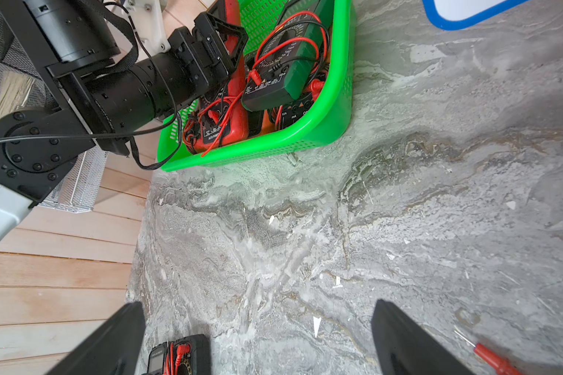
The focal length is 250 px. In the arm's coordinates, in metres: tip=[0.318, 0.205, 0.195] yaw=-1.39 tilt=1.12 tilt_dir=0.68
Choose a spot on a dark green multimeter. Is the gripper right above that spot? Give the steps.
Dark green multimeter: at (285, 70)
Going straight down, the gripper lands at: (413, 311)
Offset right in the image ≈ -0.039 m
Offset up in the image ≈ 0.210 m
Image right, in the arm's axes = (cos(yaw), sin(yaw)) = (cos(-1.39), sin(-1.39)) = (0.180, -0.984)
Image up, in the arm's axes = (-sin(yaw), cos(yaw)) = (0.984, 0.180)
Move = offset right × image right + offset up × image up = -0.039 × (0.180, -0.984) + 0.210 × (0.984, 0.180) = (0.200, 0.076) m
Goal = tip + move = (0.318, 0.205) + (0.200, 0.076) = (0.518, 0.281) m
Distance to move = √(0.200² + 0.076²) = 0.214 m
Lined up (within 0.02 m)? 0.214 ≥ 0.02, so no
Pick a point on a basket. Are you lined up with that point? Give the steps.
Basket: at (265, 0)
Going straight down, the gripper lands at: (413, 311)
Offset right in the image ≈ -0.091 m
Offset up in the image ≈ 0.417 m
Image right, in the arm's axes = (cos(yaw), sin(yaw)) = (cos(-1.39), sin(-1.39)) = (0.180, -0.984)
Image up, in the arm's axes = (-sin(yaw), cos(yaw)) = (0.984, 0.180)
Move = offset right × image right + offset up × image up = -0.091 × (0.180, -0.984) + 0.417 × (0.984, 0.180) = (0.394, 0.165) m
Goal = tip + move = (0.318, 0.205) + (0.394, 0.165) = (0.712, 0.370) m
Distance to move = √(0.394² + 0.165²) = 0.427 m
Lined up (within 0.02 m)? 0.427 ≥ 0.02, so no
